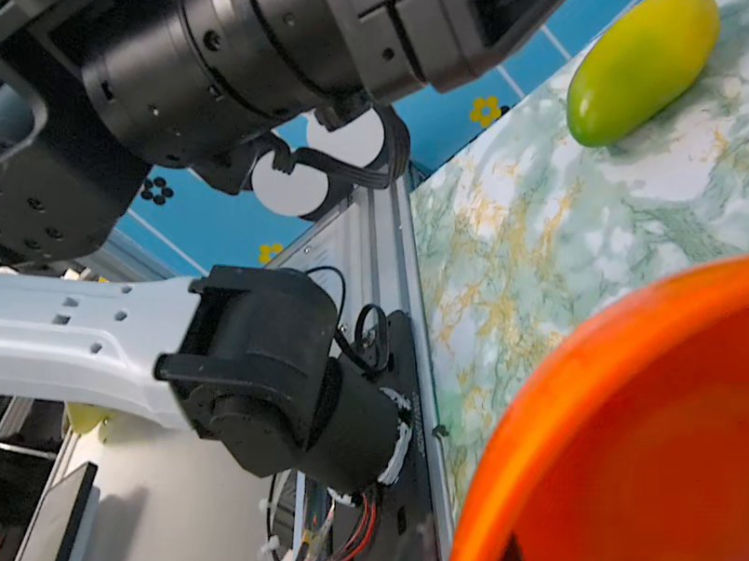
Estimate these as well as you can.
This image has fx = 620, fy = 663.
Question: i need the depth for the green-yellow fruit at 640,68
[centimetres] Format: JSON
Answer: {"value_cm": 39.7}

Question: What width must the gripper clear to close on the green-yellow fruit at 640,68? [centimetres] Format: JSON
Answer: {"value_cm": 5.9}

